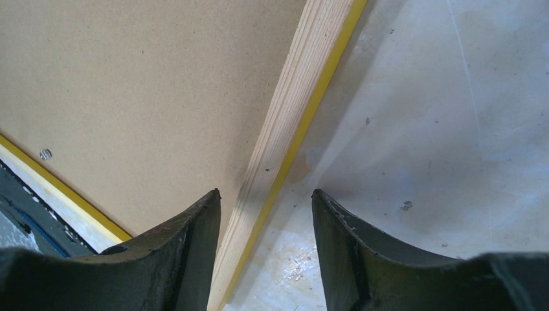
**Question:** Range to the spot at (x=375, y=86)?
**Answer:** 11.4 cm.

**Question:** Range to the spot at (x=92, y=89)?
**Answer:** 18.9 cm.

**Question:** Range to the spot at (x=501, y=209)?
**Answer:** 11.3 cm.

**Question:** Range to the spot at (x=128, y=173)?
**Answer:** 21.3 cm.

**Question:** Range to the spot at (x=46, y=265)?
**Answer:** 3.7 cm.

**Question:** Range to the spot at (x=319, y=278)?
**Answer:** 17.7 cm.

